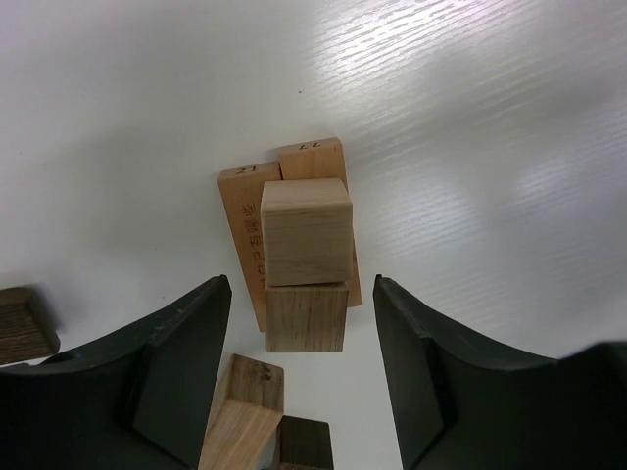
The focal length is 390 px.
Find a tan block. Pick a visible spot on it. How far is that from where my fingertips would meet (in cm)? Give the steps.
Where the fingertips would meet: pixel (299, 283), depth ≈ 14.9 cm
Tan block: pixel (306, 313), depth ≈ 13.9 cm
Forward = object depth - fingertip depth = 13.9 - 14.9 = -1.0 cm
Right of the fingertips ≈ 0.3 cm
Down from the fingertips ≈ 1.0 cm
Distance = √(forward² + right² + down²) = √((-1.0)² + 0.3² + 1.0²) = 1.4 cm
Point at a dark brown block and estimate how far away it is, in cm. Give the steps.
Position in the image: (29, 337)
Edge pixels: (29, 289), (29, 358)
Size in the image = 358 - 289 = 69 px
Actual size ≈ 3.1 cm
Depth = focal length · actual size / size in the image = 390 · 3.1 / 69 = 17.5 cm
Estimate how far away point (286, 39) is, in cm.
13.9
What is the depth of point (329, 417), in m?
0.224
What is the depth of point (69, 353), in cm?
7.7
